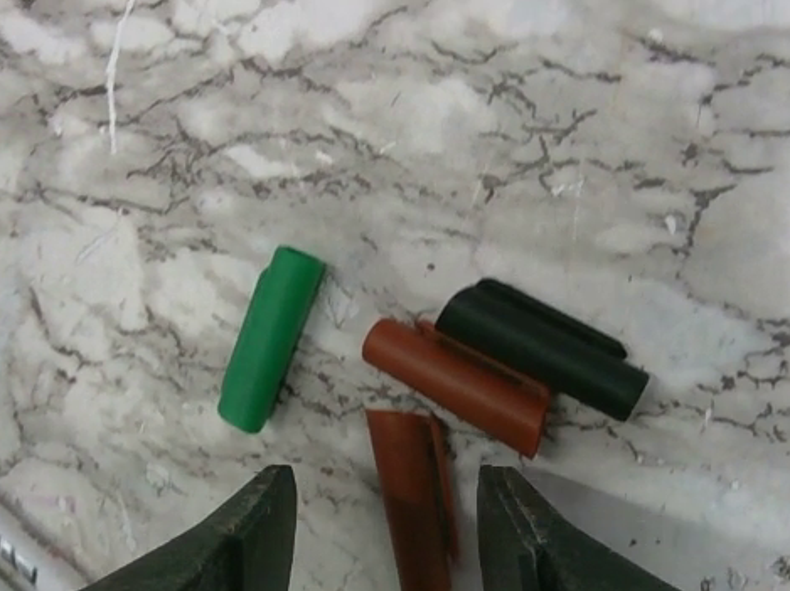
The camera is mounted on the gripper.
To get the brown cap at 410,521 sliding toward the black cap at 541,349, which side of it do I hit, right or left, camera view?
Left
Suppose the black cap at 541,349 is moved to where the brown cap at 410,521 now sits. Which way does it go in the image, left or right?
Left
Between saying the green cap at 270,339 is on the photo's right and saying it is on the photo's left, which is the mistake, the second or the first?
The first
